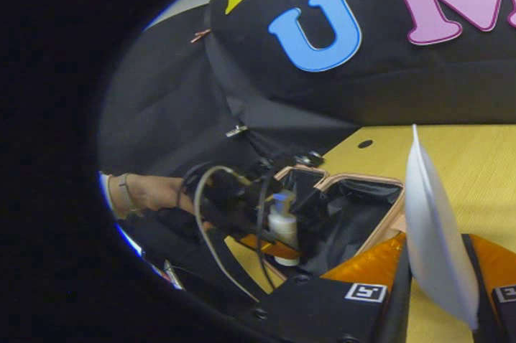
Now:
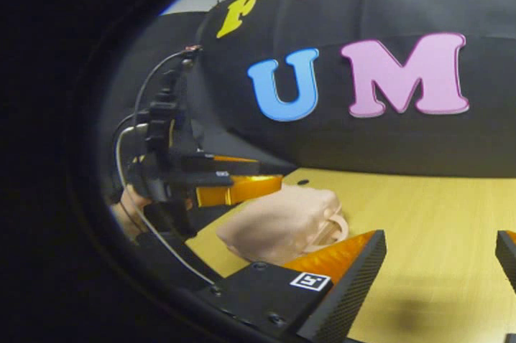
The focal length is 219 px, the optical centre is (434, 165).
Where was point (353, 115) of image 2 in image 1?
[417, 44]
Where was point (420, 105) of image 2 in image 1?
[514, 19]
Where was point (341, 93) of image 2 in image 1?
[392, 20]
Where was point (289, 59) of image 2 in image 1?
[312, 1]
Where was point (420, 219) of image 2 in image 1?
out of view
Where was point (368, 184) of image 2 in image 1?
[453, 137]
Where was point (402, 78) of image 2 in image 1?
out of view
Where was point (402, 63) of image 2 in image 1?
out of view
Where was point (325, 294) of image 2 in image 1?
on the gripper
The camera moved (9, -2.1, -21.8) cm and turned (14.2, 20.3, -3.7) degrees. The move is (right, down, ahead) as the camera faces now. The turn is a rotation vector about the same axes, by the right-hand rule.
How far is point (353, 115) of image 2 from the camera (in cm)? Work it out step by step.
Match in image 1: (417, 44)
Lens distortion: too large to triangulate
Estimated depth ~ 65.8 cm
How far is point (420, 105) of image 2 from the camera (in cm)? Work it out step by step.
Match in image 1: (514, 19)
Lens distortion: too large to triangulate
Estimated depth ~ 61.7 cm
